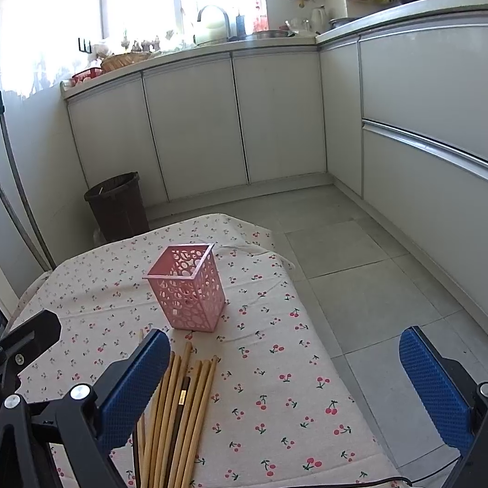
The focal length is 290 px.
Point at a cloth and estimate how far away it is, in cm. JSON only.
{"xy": [283, 421], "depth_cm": 25.9}
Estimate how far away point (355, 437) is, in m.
0.23
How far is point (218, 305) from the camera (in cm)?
39.5
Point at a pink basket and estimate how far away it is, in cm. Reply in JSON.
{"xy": [185, 279], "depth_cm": 31.7}
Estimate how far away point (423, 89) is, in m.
0.56
